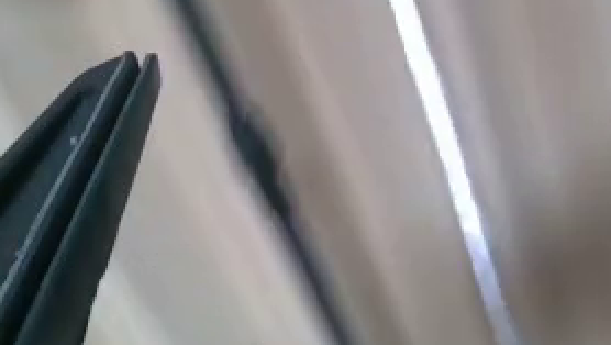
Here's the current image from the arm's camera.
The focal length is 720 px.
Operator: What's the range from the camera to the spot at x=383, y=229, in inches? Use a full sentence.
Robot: Relative to the camera, the spot at x=383, y=229 sits at a depth of 34.6 inches.
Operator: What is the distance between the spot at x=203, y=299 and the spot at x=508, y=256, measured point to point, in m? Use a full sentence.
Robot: The 3D distance between the spot at x=203, y=299 and the spot at x=508, y=256 comes to 0.369 meters.
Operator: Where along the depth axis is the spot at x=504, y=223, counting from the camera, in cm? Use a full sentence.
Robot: The camera sees the spot at x=504, y=223 at a depth of 80.2 centimeters.
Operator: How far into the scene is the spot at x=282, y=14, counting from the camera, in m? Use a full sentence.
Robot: The spot at x=282, y=14 is at a depth of 0.704 meters.
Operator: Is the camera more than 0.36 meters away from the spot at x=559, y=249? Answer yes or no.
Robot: yes
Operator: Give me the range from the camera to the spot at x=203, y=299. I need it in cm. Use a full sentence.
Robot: Along the camera's viewing axis, the spot at x=203, y=299 is 89.0 centimeters out.
